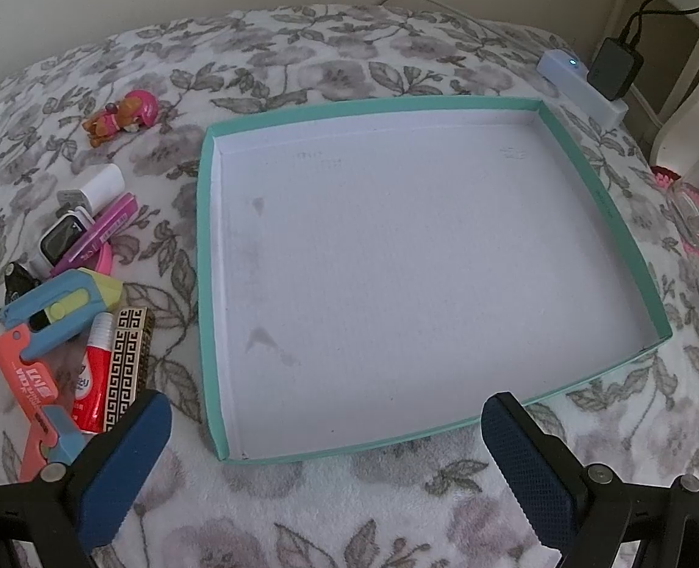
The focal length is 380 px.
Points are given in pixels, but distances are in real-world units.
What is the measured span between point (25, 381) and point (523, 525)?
0.306 meters

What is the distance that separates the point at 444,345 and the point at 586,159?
199 mm

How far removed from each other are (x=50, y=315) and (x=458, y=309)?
0.254 metres

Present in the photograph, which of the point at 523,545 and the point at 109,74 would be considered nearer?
the point at 523,545

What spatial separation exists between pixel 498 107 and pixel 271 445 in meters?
0.312

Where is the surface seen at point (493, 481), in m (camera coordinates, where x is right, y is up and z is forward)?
(0.082, -0.109, 0.178)

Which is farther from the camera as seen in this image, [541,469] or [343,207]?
[343,207]

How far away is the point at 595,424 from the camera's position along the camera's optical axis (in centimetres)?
19.2

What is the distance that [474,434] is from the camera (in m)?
0.191

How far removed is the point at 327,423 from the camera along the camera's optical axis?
7.54 inches

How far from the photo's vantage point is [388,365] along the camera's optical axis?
206 millimetres

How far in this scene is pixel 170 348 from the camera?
8.19 inches

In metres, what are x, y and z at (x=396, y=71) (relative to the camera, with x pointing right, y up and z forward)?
(0.051, 0.213, 0.332)

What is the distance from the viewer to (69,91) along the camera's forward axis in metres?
0.343

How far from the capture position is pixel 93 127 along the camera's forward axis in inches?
10.95

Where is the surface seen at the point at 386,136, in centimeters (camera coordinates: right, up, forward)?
(3.1, 11.7, 28.3)

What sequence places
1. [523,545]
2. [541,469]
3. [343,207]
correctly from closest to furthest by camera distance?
1. [541,469]
2. [523,545]
3. [343,207]

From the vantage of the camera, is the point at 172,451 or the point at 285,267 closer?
the point at 172,451

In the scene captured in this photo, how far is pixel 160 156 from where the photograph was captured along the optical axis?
10.95 inches

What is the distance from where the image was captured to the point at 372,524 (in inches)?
6.62

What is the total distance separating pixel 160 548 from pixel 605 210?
379 millimetres

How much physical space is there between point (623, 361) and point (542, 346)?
0.213 feet

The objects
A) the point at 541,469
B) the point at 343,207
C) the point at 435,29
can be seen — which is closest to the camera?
the point at 541,469
